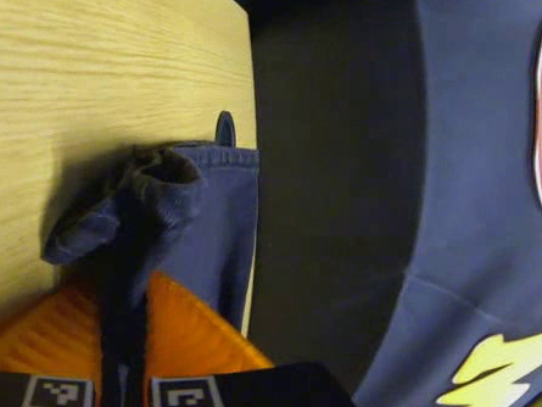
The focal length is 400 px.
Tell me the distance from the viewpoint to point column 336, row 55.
I'd estimate 505 mm.
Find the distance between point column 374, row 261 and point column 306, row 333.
They're about 182 mm apart.
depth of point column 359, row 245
Somewhere near 558 mm.
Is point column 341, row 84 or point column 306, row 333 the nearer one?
I'd say point column 341, row 84.
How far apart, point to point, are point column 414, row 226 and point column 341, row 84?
I'd say 237 mm.
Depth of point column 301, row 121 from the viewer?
Around 552 mm.
